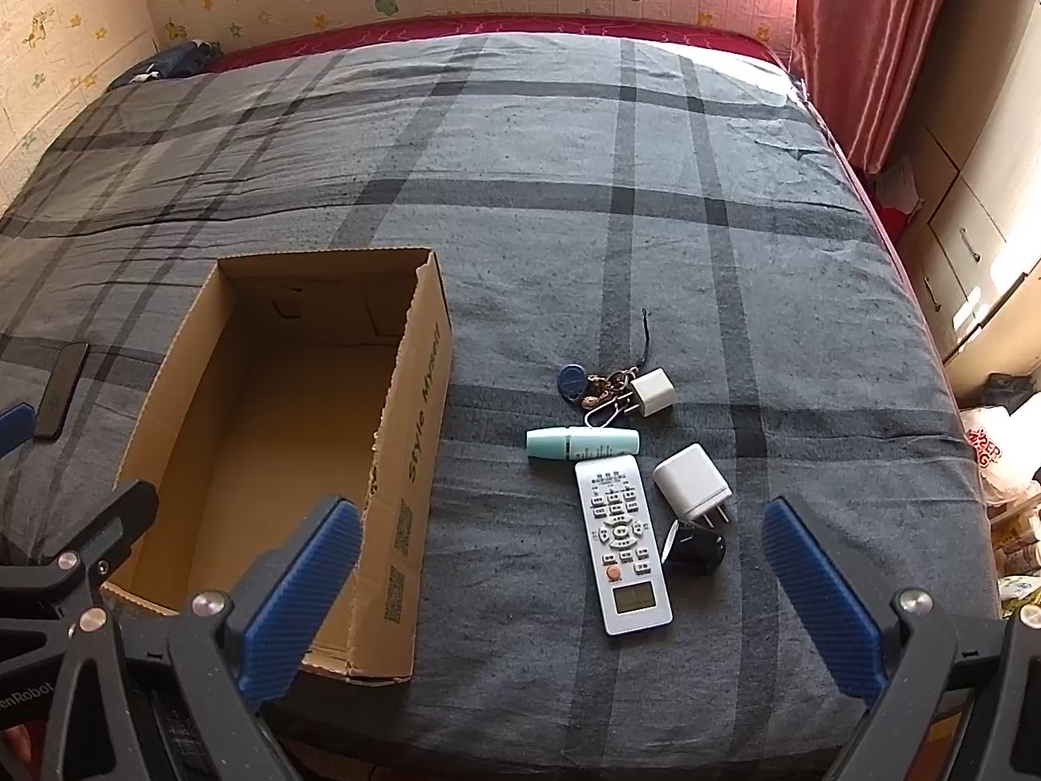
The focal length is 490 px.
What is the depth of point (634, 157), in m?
0.63
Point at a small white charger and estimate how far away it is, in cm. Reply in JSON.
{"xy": [686, 478], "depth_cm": 35.2}
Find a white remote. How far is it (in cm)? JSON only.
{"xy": [634, 600], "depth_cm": 30.7}
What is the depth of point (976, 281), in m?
0.87
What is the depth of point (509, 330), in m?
0.45
